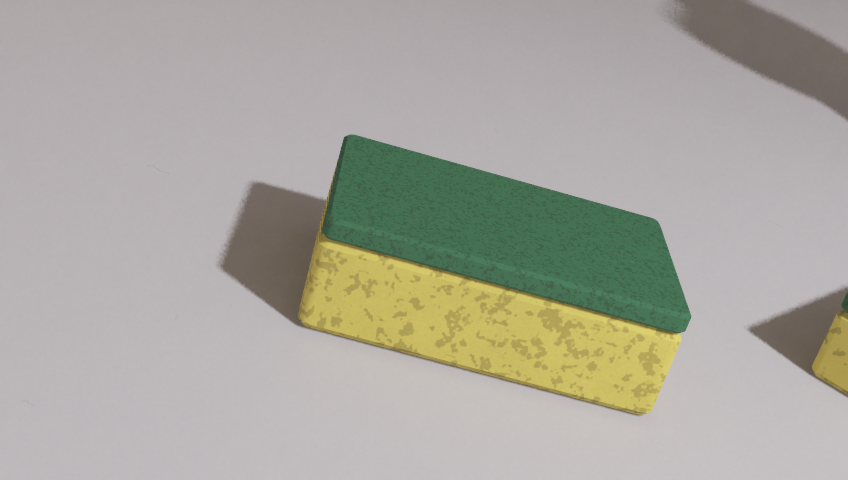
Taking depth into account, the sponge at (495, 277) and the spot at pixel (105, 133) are 15 centimeters apart.
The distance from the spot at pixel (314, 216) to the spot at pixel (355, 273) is 7 centimeters.
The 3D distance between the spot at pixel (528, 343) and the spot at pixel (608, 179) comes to 18 centimeters.
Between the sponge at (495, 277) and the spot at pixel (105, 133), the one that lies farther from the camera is the spot at pixel (105, 133).
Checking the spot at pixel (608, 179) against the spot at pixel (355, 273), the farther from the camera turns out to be the spot at pixel (608, 179).
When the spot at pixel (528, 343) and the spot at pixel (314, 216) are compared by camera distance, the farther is the spot at pixel (314, 216).
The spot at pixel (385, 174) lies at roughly 36 centimeters from the camera.
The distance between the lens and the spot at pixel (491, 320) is 33 centimeters.
